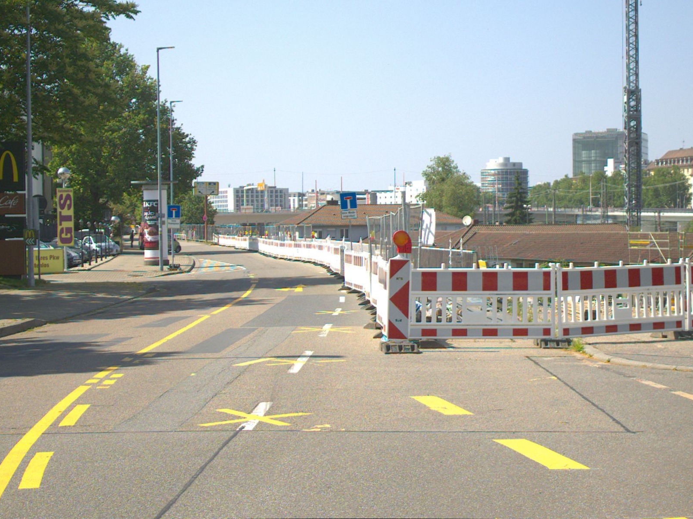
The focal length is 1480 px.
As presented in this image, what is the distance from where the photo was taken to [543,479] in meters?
9.06

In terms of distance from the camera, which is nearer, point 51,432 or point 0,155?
point 51,432

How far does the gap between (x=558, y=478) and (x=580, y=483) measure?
189 mm

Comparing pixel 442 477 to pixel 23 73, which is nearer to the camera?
pixel 442 477

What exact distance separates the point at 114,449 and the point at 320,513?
2.87 meters

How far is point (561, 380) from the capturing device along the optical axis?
15254mm

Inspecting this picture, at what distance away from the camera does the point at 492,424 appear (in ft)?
38.4

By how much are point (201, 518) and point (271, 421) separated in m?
4.08

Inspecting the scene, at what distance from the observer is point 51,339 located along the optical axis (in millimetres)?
23347

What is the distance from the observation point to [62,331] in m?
25.6

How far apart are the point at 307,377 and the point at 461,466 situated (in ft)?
20.4

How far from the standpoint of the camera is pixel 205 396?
45.5 ft

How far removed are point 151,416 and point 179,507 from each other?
4.34 m

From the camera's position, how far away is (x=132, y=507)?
26.9ft

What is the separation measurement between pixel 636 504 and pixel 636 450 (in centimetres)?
199

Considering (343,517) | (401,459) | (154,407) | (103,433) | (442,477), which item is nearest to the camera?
(343,517)

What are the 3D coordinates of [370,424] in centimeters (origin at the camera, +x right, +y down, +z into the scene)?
(19, 130, 1170)

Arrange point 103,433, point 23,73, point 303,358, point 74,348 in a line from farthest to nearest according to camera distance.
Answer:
point 23,73 → point 74,348 → point 303,358 → point 103,433

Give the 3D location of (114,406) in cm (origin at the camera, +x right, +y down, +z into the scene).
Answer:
(-206, 130, 1323)

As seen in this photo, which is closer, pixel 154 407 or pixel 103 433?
pixel 103 433

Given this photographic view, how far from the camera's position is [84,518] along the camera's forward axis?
26.0 feet

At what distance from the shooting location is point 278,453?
1021cm

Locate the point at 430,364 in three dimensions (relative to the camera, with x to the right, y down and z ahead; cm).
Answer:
(97, 121, 1718)
